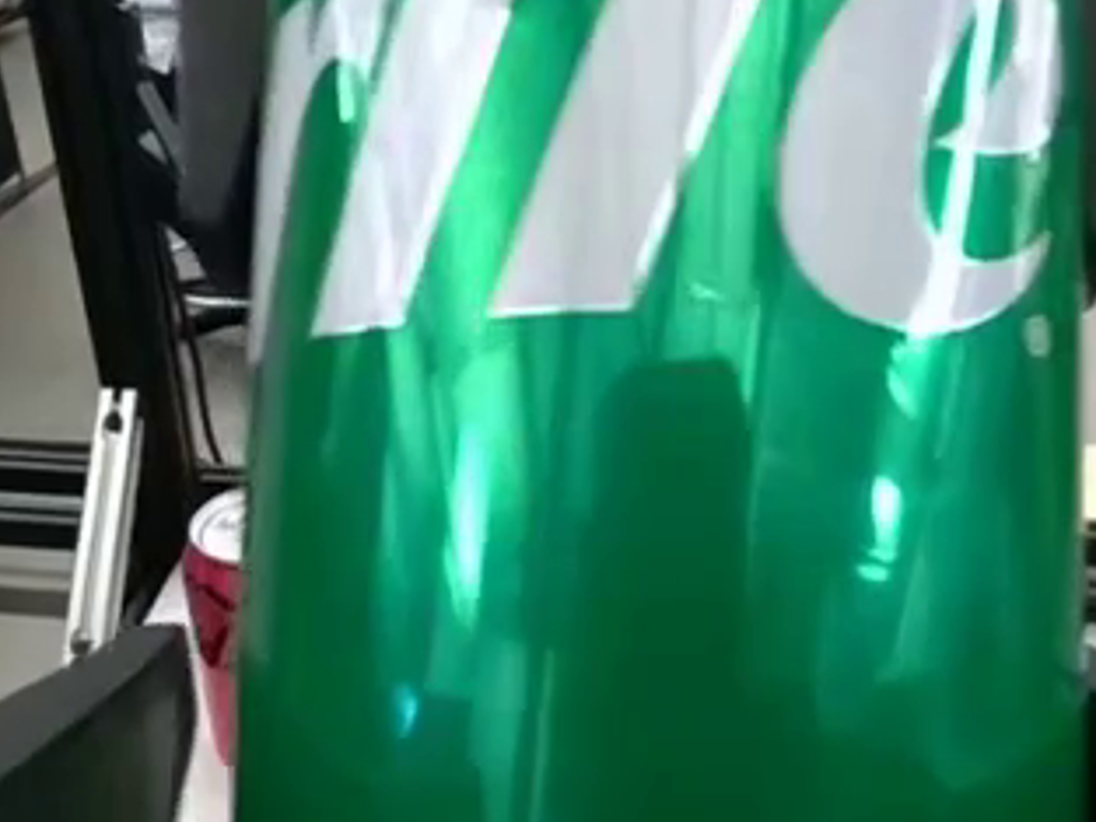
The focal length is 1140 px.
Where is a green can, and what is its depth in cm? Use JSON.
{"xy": [663, 722], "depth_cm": 6.9}
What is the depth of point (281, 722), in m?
0.079
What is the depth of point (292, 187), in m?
0.083
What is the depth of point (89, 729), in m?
0.083
